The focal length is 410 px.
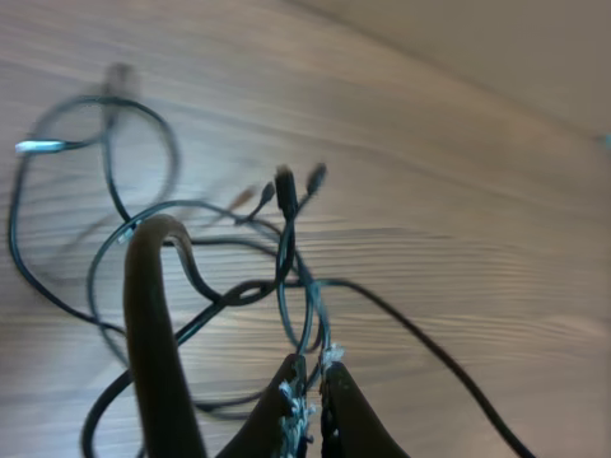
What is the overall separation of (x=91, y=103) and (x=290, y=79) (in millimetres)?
221

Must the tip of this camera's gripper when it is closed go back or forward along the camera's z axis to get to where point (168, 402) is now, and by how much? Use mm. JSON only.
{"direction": "back", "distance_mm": 22}

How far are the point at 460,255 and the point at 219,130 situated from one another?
401 mm

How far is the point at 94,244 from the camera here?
0.392 m

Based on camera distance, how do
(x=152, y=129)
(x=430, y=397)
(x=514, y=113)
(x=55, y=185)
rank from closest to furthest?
(x=55, y=185) < (x=152, y=129) < (x=430, y=397) < (x=514, y=113)

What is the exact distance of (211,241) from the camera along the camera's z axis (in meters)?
0.445

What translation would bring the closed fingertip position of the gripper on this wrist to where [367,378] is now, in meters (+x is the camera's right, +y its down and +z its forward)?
(0.077, 0.160, 0.437)

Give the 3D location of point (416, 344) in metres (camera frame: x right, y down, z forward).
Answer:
(0.157, 0.162, 0.577)

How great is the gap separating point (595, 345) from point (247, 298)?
750 millimetres

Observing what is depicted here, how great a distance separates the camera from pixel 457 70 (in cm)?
62.9

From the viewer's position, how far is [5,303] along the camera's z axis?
35.7 centimetres

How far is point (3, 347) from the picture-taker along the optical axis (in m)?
0.355

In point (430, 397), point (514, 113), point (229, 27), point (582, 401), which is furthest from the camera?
point (582, 401)

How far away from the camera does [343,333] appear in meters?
0.518

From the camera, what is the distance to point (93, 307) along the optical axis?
389 mm

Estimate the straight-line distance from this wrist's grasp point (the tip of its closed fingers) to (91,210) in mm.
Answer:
362

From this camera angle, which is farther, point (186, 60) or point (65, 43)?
point (186, 60)

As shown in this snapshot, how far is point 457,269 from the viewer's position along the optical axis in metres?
0.622

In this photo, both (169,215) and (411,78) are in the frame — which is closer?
(169,215)

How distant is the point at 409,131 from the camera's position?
0.587 metres

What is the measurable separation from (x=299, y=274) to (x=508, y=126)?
1.551 ft

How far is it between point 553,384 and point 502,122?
0.481 m

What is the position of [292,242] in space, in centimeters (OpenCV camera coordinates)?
(-1.5, 1.6, 49.0)

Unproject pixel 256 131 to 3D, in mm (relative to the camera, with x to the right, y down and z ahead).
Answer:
(-56, -111, 475)

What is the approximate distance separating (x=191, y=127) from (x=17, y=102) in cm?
15.0

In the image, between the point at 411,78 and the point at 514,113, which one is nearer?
the point at 411,78

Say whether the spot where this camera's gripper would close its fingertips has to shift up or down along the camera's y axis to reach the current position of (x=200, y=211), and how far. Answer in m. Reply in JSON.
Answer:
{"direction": "up", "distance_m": 0.052}
